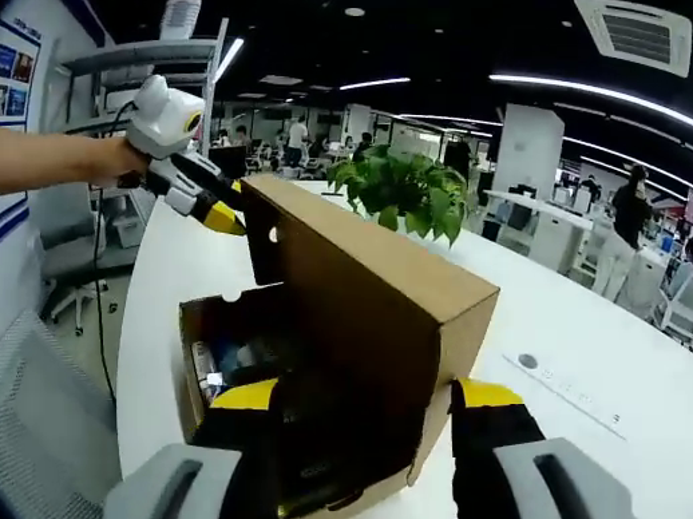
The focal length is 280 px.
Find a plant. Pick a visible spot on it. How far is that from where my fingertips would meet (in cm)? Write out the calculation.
Where the fingertips would meet: at (388, 375), depth ≈ 12.8 cm
Plant: at (419, 190), depth ≈ 62.6 cm
Forward = object depth - fingertip depth = 62.6 - 12.8 = 49.8 cm
Right of the fingertips ≈ 11.2 cm
Down from the fingertips ≈ -21.5 cm
Straight-line distance = √(forward² + right² + down²) = √(49.8² + 11.2² + (-21.5)²) = 55.4 cm
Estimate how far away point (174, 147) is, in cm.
23.0
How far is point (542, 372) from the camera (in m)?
0.384
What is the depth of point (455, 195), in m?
0.674
